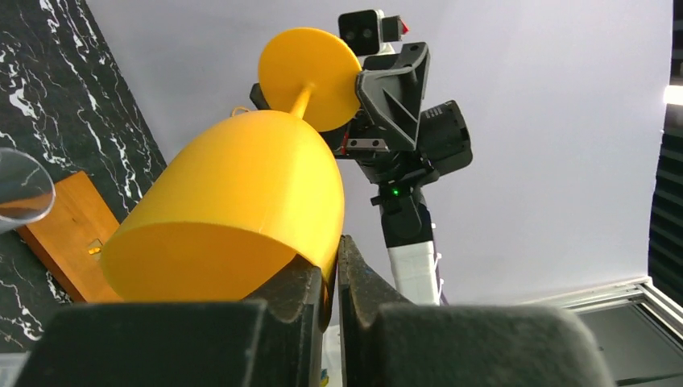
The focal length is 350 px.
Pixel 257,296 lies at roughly 80 mm from the camera.
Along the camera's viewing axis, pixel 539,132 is 683 mm out.
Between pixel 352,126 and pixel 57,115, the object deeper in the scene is pixel 57,115.
